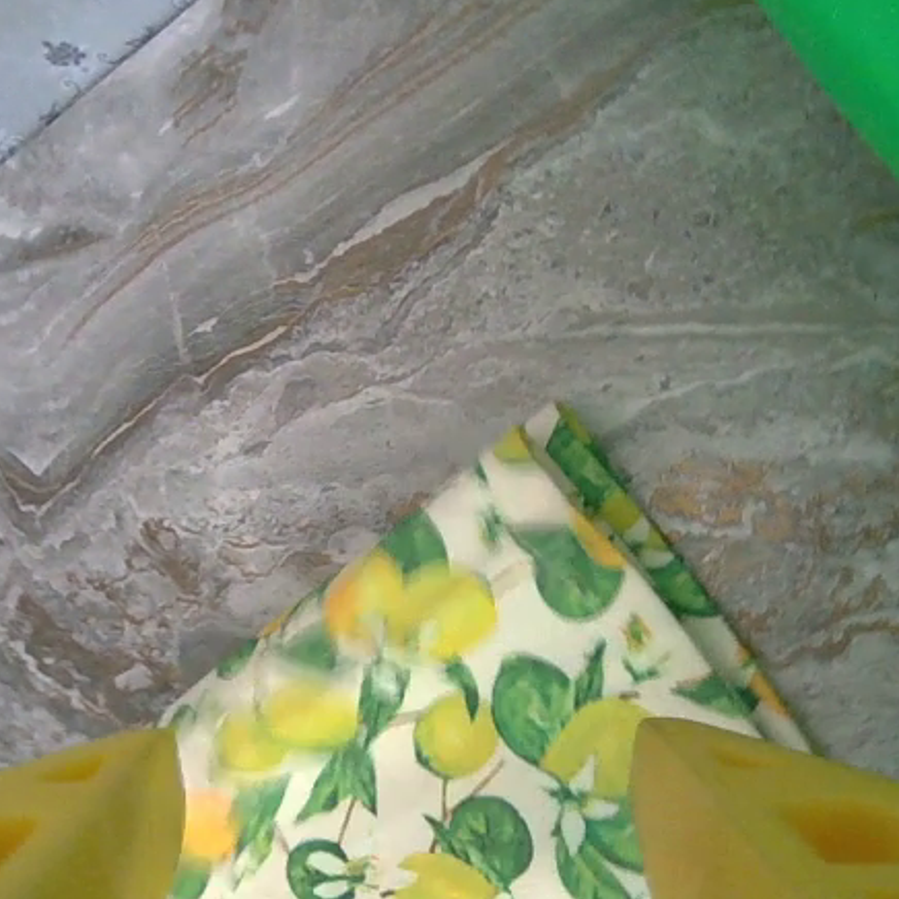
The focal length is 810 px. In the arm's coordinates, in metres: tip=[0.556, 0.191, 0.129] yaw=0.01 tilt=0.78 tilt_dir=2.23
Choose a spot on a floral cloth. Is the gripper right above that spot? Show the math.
Floral cloth: pixel (407, 757)
Going straight down, the gripper lands at: (628, 675)
Gap right in the image ≈ -0.051 m
Gap up in the image ≈ -0.020 m
Image right, in the arm's axes = (cos(yaw), sin(yaw)) = (cos(0.01), sin(0.01)) = (1.000, 0.010)
Image up, in the arm's axes = (-sin(yaw), cos(yaw)) = (-0.010, 1.000)
Move = gap right · image right + gap up · image up = -0.051 · (1.000, 0.010) + (-0.020) · (-0.010, 1.000) = (-0.051, -0.021) m
Target = tip + move = (0.556, 0.191) + (-0.051, -0.021) = (0.505, 0.170) m
Distance to move = √((-0.051)² + (-0.021)²) = 0.055 m
Lined up (within 0.02 m)? 0.055 ≥ 0.02, so no
